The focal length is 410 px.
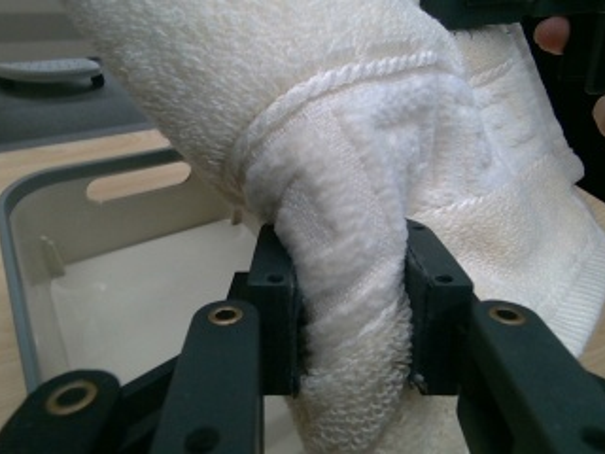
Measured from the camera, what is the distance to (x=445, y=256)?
8.6cm

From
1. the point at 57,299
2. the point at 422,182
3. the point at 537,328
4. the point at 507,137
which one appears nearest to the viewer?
the point at 537,328

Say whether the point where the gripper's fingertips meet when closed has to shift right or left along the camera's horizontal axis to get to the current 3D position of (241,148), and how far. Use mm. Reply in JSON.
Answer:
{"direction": "left", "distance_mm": 22}

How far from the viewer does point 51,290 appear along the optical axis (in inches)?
12.36

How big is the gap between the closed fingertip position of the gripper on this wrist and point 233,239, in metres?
0.28

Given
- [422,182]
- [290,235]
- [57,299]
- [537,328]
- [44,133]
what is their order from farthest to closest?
[44,133], [57,299], [422,182], [290,235], [537,328]

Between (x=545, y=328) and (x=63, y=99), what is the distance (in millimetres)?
1909

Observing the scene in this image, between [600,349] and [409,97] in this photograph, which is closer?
[409,97]

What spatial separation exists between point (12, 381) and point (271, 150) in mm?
282

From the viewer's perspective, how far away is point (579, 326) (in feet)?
0.54

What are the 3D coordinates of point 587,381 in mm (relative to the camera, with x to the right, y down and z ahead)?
(38, 21, 55)

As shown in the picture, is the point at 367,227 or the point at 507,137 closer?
the point at 367,227

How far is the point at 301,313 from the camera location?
0.285 feet

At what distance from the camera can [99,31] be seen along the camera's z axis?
8.9 centimetres

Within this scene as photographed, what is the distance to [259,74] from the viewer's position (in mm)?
85

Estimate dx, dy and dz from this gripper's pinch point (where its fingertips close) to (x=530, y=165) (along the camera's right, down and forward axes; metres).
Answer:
(0.093, -0.035, 0.070)

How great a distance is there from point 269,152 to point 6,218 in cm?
24.5

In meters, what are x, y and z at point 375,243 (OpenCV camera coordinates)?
(0.015, 0.003, 0.084)

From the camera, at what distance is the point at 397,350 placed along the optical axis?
0.08 meters

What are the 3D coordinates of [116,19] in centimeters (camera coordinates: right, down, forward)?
(-3.9, -4.4, 8.6)

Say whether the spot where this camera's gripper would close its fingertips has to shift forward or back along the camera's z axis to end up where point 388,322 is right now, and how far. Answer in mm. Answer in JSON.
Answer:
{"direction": "back", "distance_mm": 30}

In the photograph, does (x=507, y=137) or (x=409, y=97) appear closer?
(x=409, y=97)

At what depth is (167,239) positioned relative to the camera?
37.3 centimetres

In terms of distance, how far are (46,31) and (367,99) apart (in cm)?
140.8

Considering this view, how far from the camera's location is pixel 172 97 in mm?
87

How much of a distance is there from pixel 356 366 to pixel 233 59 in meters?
0.07

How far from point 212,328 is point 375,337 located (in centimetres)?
3.4
